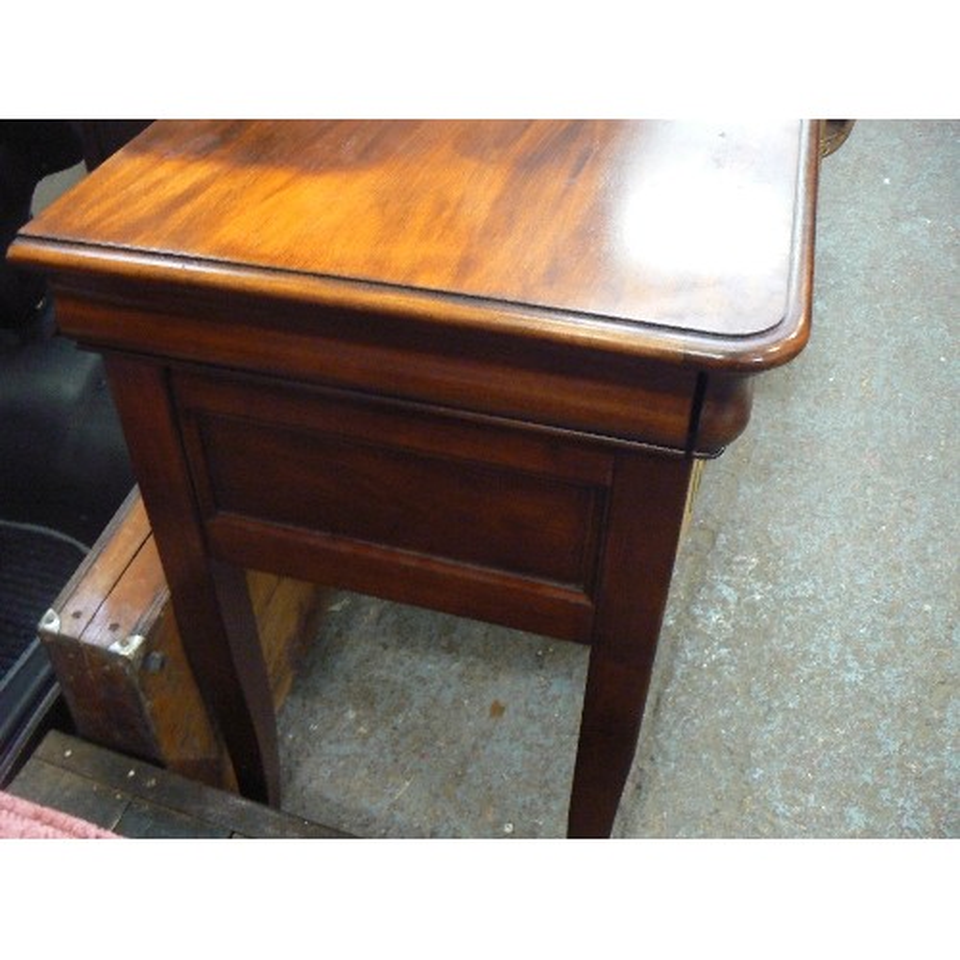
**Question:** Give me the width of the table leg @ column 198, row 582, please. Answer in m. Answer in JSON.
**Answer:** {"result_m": 0.06}

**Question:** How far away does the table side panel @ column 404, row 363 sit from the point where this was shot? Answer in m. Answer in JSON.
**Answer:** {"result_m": 1.01}

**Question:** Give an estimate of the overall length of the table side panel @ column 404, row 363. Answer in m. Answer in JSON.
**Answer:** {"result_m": 0.45}

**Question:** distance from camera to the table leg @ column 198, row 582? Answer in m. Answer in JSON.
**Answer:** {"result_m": 1.26}

